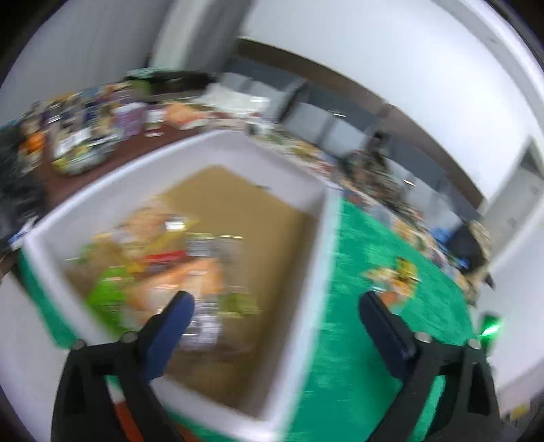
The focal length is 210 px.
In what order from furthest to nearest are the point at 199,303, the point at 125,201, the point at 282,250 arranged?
1. the point at 282,250
2. the point at 125,201
3. the point at 199,303

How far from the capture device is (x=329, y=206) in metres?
0.392

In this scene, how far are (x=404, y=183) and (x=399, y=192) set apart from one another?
0.277m

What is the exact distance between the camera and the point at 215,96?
3.843 ft

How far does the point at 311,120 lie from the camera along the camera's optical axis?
47.53 inches

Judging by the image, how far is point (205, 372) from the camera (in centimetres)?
20.2

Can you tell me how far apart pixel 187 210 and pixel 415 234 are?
121.2 centimetres

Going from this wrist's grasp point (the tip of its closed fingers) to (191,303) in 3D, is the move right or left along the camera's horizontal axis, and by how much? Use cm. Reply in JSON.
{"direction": "left", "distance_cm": 4.9}

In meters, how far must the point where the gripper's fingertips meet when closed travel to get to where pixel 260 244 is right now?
0.261

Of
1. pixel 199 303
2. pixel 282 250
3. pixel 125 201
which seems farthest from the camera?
pixel 282 250

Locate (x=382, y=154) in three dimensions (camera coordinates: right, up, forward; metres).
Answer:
(0.734, 0.528, 1.208)

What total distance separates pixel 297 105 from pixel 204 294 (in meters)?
1.386

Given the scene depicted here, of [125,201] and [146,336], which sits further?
[125,201]

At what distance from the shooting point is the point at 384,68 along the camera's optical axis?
1024mm

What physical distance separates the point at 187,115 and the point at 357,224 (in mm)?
874

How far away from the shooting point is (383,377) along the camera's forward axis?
27.5 cm

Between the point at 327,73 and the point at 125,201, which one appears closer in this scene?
the point at 125,201

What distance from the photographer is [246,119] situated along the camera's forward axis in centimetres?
108.7

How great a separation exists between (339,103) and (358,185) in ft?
2.023

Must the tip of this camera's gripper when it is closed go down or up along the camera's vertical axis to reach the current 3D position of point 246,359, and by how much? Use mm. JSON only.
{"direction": "down", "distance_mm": 128}

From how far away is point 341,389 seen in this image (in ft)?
0.790

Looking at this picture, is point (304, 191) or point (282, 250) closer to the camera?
point (282, 250)

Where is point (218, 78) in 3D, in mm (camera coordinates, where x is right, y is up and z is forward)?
(-409, 1147, 1198)

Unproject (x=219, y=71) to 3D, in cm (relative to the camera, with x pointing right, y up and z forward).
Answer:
(-43.3, 128.9, 126.3)

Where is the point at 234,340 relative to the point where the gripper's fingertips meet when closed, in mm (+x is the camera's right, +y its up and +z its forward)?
(-51, -106, 116)

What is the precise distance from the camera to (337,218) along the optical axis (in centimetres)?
58.3

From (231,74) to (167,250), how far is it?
145.3 centimetres
